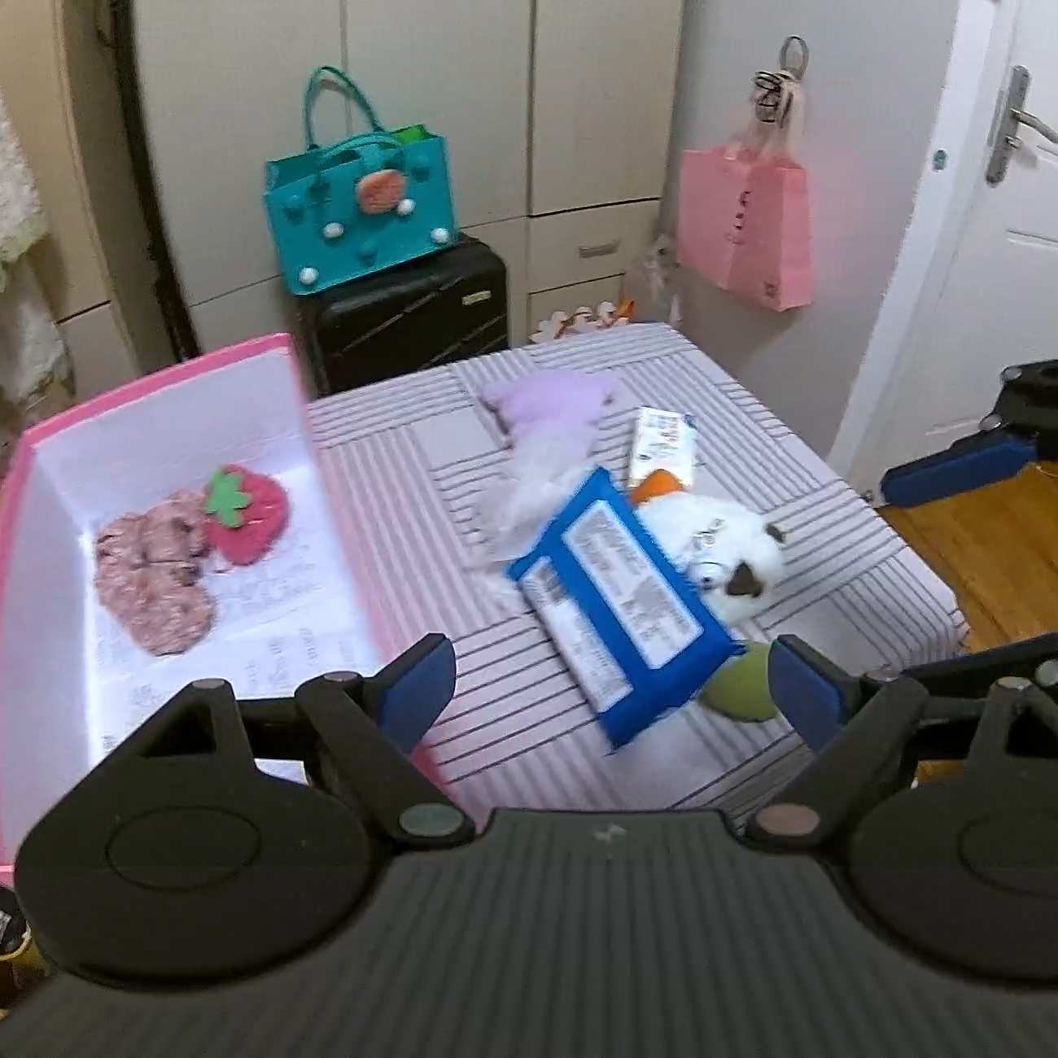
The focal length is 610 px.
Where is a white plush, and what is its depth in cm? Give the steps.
Position in the image: (723, 545)
Edge pixels: (681, 491), (770, 600)
Apparent size = sqrt((770 - 681)^2 + (600 - 491)^2) = 141 px
Real size: about 7.5 cm
Distance from the camera = focal length * real size / apparent size = 610 * 7.5 / 141 = 32.4 cm
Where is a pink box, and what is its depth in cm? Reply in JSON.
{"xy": [280, 622], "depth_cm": 31.2}
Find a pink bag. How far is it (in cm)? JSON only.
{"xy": [745, 215], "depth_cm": 99.7}
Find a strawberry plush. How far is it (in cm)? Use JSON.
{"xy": [248, 504], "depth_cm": 32.8}
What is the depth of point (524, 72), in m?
0.93
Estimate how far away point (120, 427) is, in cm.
29.7
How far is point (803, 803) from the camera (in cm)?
6.3
